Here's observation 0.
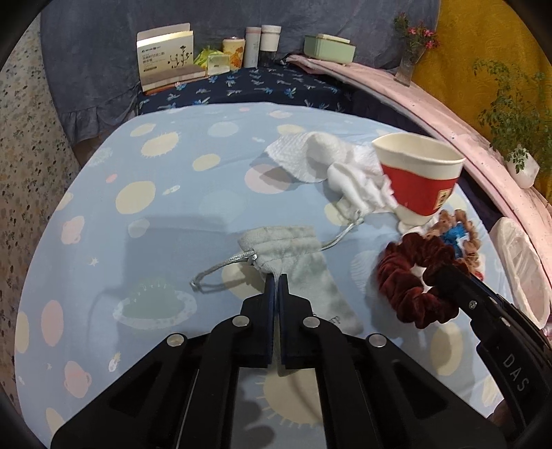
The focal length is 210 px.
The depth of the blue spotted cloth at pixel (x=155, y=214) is 7.2in.
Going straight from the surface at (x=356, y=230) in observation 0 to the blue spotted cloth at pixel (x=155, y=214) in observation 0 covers 7.7in.
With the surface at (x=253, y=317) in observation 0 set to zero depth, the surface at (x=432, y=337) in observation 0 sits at 1.9in.
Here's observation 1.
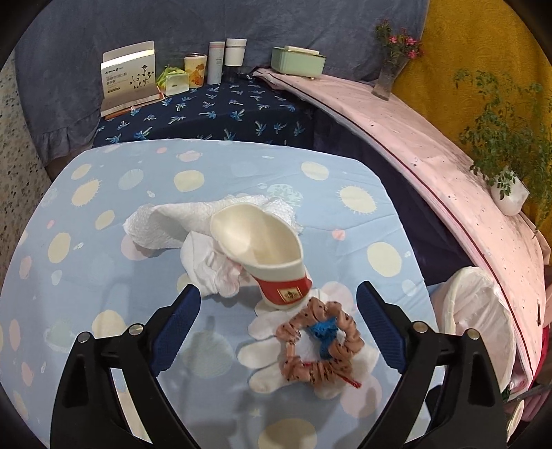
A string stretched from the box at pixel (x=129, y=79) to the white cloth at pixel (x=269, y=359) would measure 34.8in.
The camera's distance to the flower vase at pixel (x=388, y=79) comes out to 29.9in.
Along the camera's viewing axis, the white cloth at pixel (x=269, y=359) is 6.3in out.
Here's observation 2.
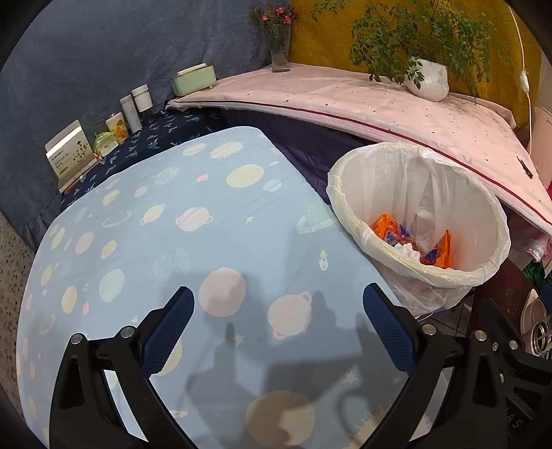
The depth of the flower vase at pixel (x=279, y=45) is 32.5in.
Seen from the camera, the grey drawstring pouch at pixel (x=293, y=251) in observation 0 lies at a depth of 5.7in.
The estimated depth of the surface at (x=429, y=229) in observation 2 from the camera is 12.9in.
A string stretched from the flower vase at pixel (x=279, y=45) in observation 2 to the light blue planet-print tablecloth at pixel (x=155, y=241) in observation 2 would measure 45.0in.
